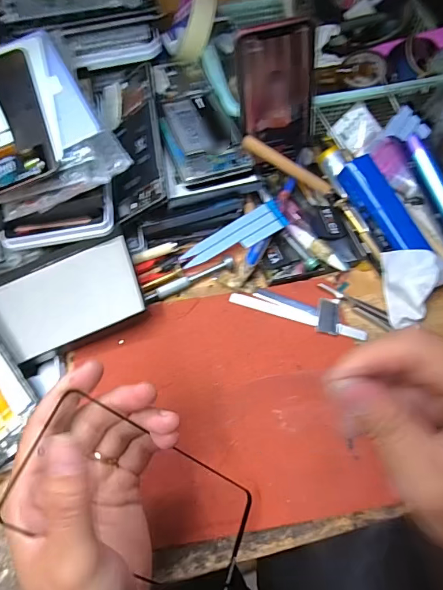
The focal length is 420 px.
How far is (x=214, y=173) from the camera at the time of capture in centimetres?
40.4

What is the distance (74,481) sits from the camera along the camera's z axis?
0.643ft

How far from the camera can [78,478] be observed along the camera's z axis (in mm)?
198

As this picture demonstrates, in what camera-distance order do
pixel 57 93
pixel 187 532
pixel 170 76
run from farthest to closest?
pixel 170 76 → pixel 57 93 → pixel 187 532

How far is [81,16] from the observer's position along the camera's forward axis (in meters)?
0.42

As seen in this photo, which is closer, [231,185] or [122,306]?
[122,306]

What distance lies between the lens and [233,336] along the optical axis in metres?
0.39

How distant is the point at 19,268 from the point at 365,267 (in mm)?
339

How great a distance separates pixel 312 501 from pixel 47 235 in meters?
0.33

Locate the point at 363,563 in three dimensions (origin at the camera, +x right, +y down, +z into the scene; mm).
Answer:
(136, 257, 403)

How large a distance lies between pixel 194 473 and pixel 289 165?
300 mm

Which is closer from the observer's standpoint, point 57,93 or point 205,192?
point 57,93

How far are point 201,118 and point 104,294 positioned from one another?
201mm

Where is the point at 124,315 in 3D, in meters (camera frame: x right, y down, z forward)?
(-0.084, 0.018, 0.364)

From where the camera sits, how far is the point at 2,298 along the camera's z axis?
40.8 centimetres

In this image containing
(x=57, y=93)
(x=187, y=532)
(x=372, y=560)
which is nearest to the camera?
(x=187, y=532)

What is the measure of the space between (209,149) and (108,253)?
14.0 cm

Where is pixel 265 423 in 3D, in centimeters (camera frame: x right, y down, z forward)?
(3.7, 10.9, 35.7)

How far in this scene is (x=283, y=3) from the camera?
497 mm

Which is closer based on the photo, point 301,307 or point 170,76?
point 301,307

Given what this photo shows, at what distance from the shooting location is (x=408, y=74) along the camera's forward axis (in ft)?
1.54

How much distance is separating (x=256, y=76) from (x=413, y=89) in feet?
0.56

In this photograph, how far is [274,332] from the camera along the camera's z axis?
1.290 ft
